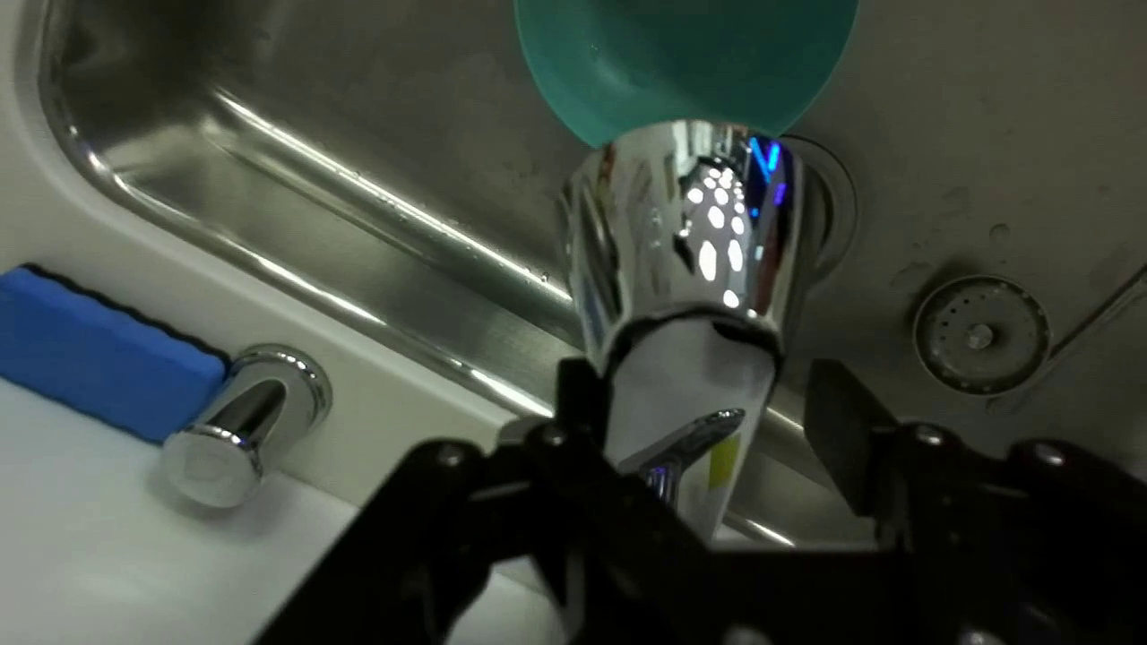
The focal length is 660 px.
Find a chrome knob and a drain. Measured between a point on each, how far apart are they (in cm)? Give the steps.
Chrome knob: at (269, 408), depth: about 31.5 cm
Drain: at (981, 332), depth: about 43.8 cm
Offset across the image: about 41.8 cm
Depth offset = 43.8 - 31.5 = 12.3 cm
Straight-line distance = sqrt(offset across the image^2 + depth offset^2) = sqrt(41.8^2 + 12.3^2) = 43.6 cm
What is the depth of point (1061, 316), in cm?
46.0
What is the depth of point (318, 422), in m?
0.34
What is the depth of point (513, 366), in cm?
37.9
